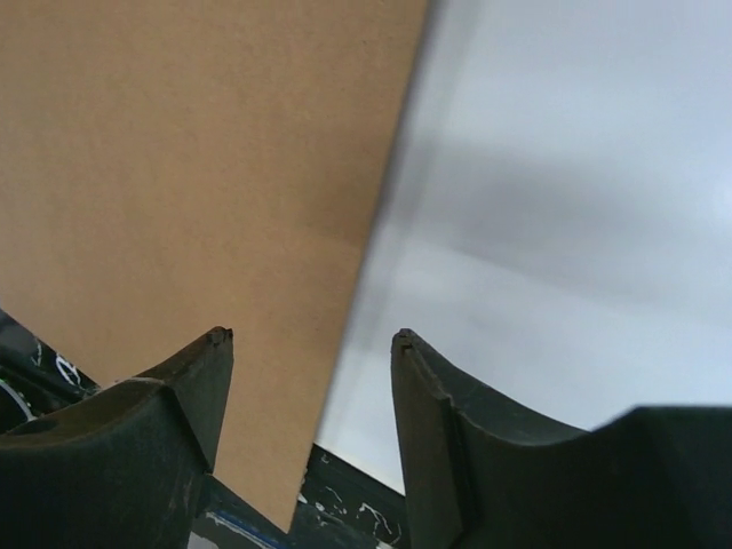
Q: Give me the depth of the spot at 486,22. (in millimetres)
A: 152 mm.
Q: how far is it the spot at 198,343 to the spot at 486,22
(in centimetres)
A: 12.5 cm.
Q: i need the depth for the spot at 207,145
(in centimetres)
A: 21.6 cm.
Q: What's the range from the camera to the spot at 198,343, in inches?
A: 4.7 in.
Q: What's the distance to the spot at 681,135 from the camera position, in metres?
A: 0.145 m.
